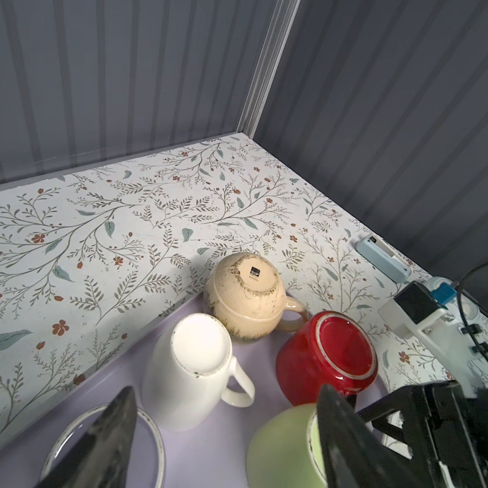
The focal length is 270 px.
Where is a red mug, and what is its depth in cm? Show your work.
Pixel: (327, 354)
Opposite edges: (276, 373), (371, 341)
Span in pixels = √((371 - 276)² + (373 - 341)²) = 100 px
Physical span ≈ 11.3 cm
Depth = focal length · physical span / span in pixels = 270 · 11.3 / 100 = 30.5 cm
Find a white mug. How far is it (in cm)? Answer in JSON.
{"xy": [191, 367], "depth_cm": 21.6}
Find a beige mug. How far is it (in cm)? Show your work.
Pixel: (245, 297)
Opposite edges: (220, 261), (271, 330)
Span in pixels = √((271 - 220)² + (330 - 261)²) = 86 px
Physical span ≈ 9.4 cm
Depth = focal length · physical span / span in pixels = 270 · 9.4 / 86 = 29.5 cm
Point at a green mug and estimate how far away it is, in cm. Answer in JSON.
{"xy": [284, 451], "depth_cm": 22.5}
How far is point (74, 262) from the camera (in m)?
0.363
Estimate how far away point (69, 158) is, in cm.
49.6
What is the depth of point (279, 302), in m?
0.313
